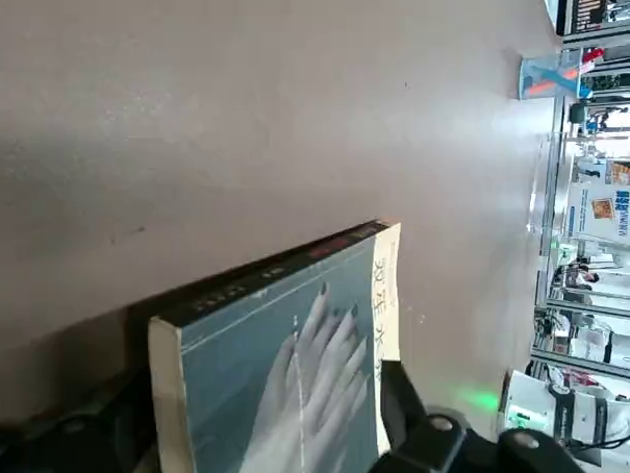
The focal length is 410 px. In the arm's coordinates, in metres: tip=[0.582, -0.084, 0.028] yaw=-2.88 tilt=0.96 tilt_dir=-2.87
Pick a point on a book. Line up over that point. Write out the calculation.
Book: pixel (266, 363)
Going straight down, the gripper lands at: (270, 366)
Gap right in the picture ≈ -0.002 m
Gap up in the picture ≈ 0.003 m
Picture right, in the arm's axes = (cos(yaw), sin(yaw)) = (cos(-2.88), sin(-2.88)) = (-0.966, -0.259)
Picture up, in the arm's axes = (-sin(yaw), cos(yaw)) = (0.259, -0.966)
Move = gap right * picture right + gap up * picture up = -0.002 * (-0.966, -0.259) + 0.003 * (0.259, -0.966) = (0.003, -0.002) m
Goal = tip + move = (0.582, -0.084) + (0.003, -0.002) = (0.585, -0.086) m
Distance to move = sqrt(0.003^2 + (-0.002)^2) = 0.004 m
Already lined up (within 0.02 m)? 0.004 < 0.02, so yes
